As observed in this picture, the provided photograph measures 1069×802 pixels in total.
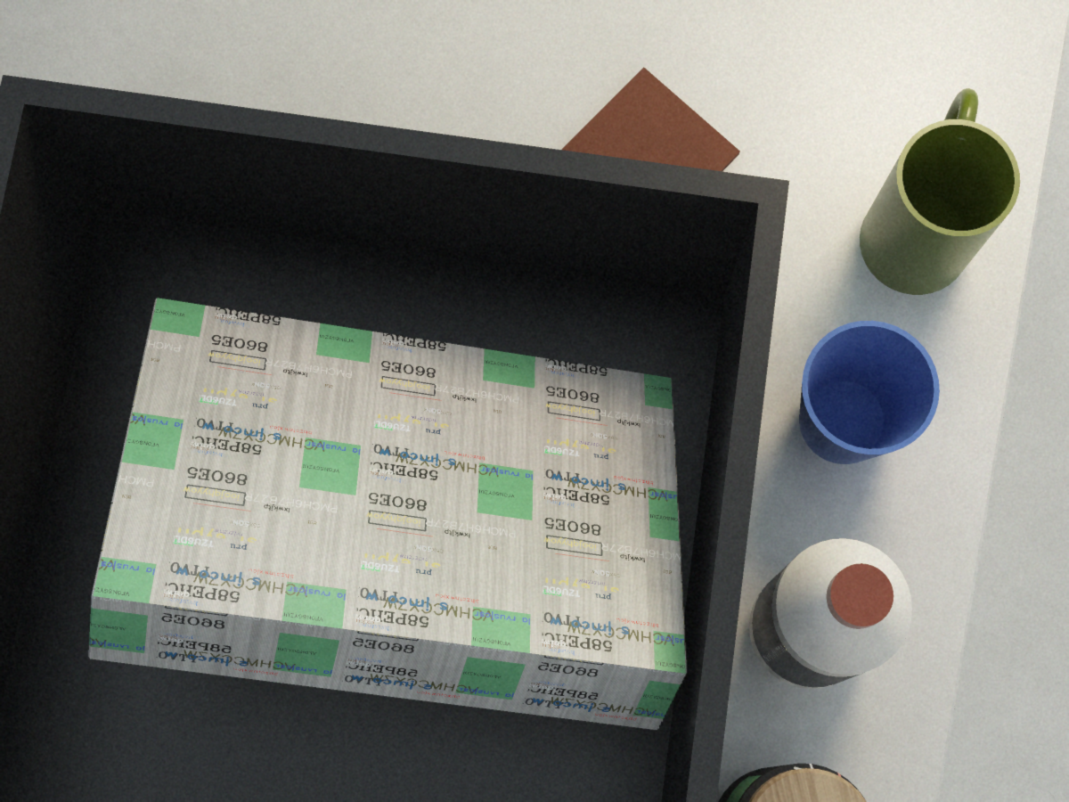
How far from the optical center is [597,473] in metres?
0.940

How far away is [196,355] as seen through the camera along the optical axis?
935 mm

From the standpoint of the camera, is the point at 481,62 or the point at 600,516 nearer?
the point at 600,516

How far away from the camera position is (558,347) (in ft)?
3.439

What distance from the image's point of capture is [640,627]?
2.890 feet

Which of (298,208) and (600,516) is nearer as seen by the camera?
(600,516)

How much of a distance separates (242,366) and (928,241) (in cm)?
37.2

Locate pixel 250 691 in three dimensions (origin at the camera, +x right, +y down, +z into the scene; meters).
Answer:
(-0.159, 0.163, 1.005)

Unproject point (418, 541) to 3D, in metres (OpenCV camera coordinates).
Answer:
(-0.057, 0.069, 0.887)

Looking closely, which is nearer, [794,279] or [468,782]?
[468,782]

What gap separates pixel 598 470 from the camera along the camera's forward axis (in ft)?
3.088

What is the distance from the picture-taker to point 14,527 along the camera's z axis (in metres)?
0.983

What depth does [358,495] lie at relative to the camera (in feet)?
2.945

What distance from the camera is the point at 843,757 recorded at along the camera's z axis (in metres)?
1.000

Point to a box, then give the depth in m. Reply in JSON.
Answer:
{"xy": [395, 520], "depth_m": 0.892}

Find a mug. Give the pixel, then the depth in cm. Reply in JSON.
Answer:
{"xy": [948, 194], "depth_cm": 105.6}

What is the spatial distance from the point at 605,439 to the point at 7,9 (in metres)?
0.466

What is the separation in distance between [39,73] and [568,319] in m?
0.356

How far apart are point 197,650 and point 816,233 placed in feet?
1.463
